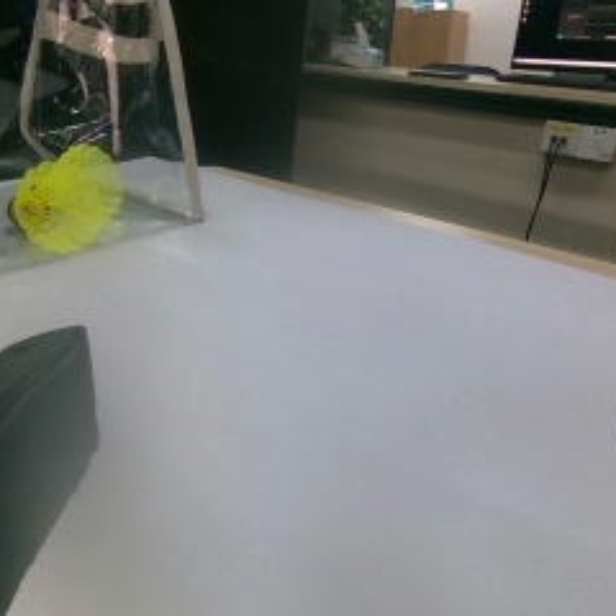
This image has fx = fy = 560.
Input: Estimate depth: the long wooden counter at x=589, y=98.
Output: About 109.6 centimetres
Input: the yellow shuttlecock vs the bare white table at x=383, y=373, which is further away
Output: The yellow shuttlecock
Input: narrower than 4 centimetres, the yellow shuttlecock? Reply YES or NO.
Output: NO
